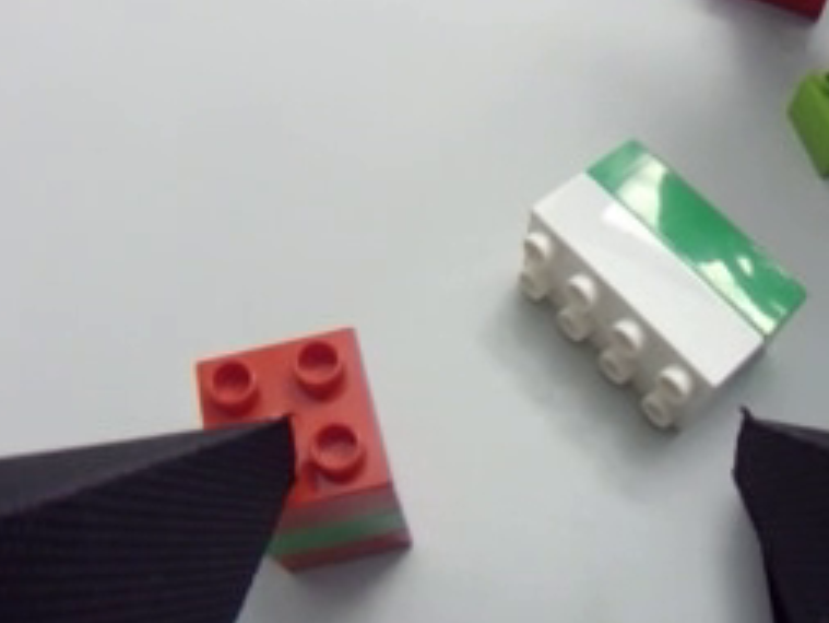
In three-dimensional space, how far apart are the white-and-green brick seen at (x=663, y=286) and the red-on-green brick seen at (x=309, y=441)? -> 9.2 cm or so.
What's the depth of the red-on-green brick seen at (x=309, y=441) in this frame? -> Around 11.9 cm.
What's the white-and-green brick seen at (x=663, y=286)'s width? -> Probably around 6.3 cm.
